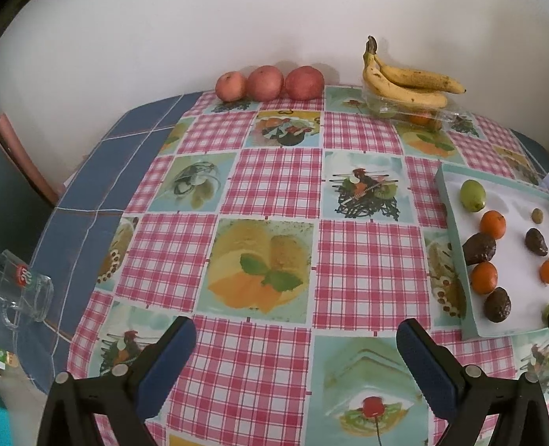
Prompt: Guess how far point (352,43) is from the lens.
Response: Somewhere near 15.2 in.

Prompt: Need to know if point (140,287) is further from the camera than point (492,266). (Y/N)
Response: Y

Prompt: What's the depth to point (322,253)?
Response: Roughly 9.8 in.

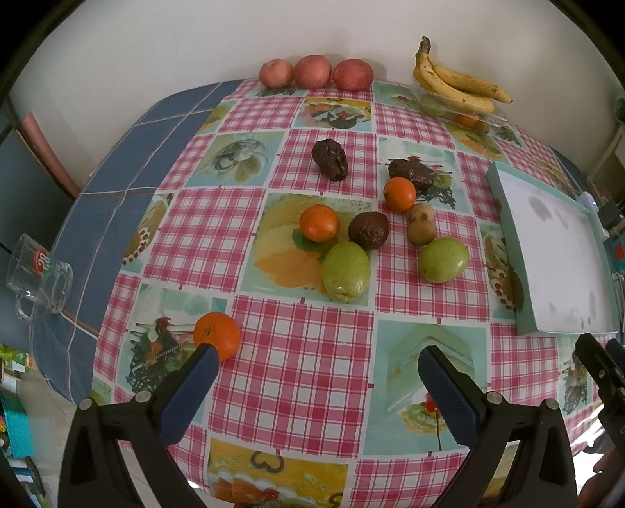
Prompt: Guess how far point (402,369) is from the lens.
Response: Somewhere near 6.9 in.

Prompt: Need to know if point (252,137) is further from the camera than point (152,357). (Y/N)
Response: Y

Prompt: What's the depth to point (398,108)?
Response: Roughly 12.9 in.

